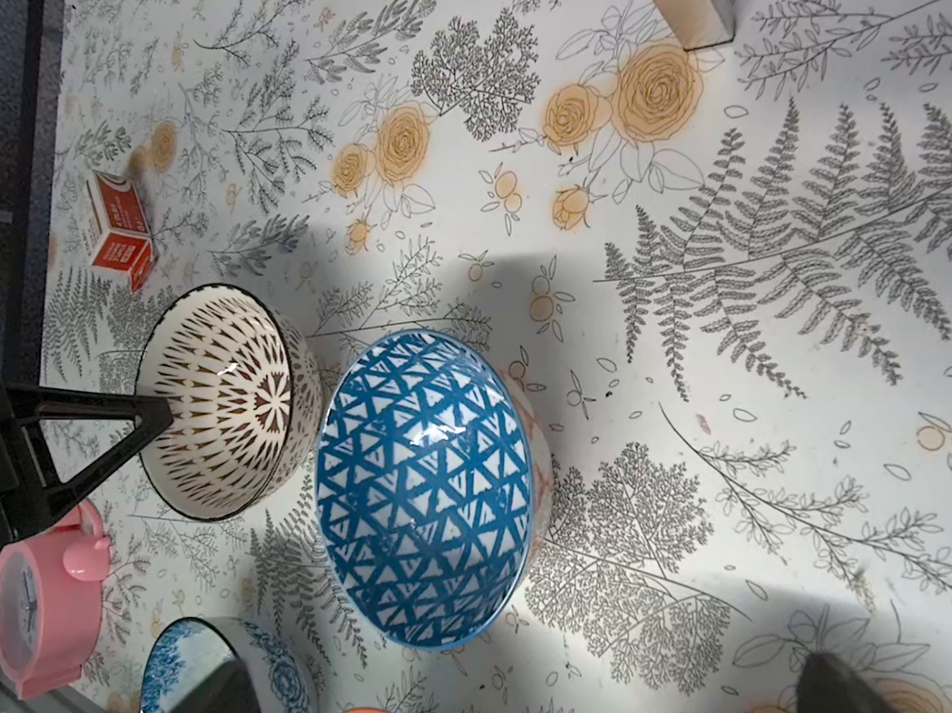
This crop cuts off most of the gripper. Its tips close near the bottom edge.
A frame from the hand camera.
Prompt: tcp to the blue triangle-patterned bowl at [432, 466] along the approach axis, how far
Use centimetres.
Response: Approx. 17.6 centimetres.

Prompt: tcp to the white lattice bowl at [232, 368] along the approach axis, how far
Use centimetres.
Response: Approx. 25.3 centimetres.

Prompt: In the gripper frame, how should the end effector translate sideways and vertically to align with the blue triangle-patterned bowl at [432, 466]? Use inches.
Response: Move the gripper 1.8 inches left and 3.7 inches down.

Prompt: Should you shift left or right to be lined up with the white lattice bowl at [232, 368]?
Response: Going by the photo, left.

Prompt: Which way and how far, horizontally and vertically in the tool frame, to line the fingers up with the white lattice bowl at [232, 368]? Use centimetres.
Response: Aligning the claw with the white lattice bowl at [232, 368] in the tool frame takes 17.4 centimetres left and 8.5 centimetres down.

